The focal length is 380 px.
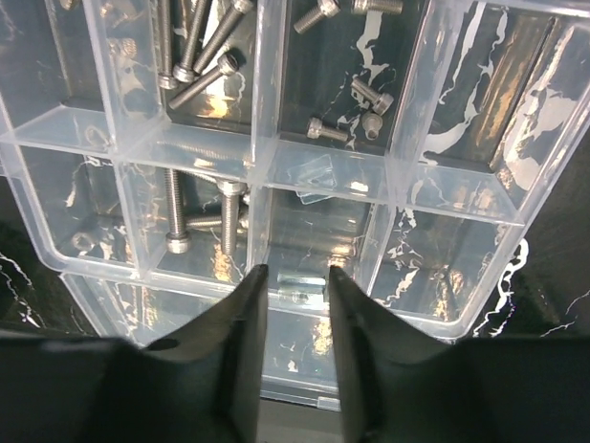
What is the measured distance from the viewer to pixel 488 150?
0.514ft

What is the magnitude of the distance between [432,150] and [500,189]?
3.2cm

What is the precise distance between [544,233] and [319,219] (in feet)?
0.355

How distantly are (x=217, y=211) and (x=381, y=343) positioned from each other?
0.135m

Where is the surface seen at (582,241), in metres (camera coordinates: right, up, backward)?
(0.138, -0.010, -0.175)

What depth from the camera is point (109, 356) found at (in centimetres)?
3.4

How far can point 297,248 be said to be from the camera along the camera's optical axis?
7.80 inches

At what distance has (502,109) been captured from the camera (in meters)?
0.146

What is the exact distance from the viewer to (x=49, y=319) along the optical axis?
0.270 m

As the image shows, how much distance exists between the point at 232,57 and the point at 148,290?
0.508ft

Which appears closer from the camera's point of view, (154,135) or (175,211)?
(154,135)

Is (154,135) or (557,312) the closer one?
(154,135)

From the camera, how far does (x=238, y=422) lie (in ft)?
0.253

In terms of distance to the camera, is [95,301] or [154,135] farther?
[95,301]

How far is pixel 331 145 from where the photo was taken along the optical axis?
164mm

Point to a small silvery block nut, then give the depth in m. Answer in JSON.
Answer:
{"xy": [300, 282], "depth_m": 0.188}

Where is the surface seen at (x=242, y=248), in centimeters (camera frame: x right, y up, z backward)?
(-2.7, -1.4, -19.4)

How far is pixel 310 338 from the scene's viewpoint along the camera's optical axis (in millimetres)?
243
